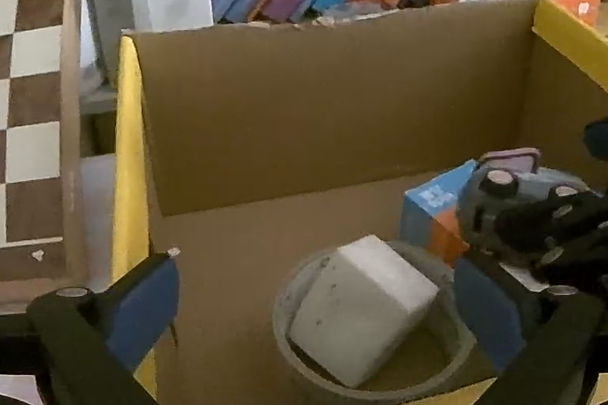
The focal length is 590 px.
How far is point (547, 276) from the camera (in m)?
0.151
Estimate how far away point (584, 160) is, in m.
0.302
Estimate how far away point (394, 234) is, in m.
0.328
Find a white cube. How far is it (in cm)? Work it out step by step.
Location: (366, 296)
Endpoints: (317, 275), (399, 343)
Size in pixels = sqrt((399 - 317)^2 + (343 - 275)^2) = 107 px
True size ≈ 4.3 cm
Distance from the camera = focal length * true size / size in pixels = 590 * 4.3 / 107 = 23.7 cm
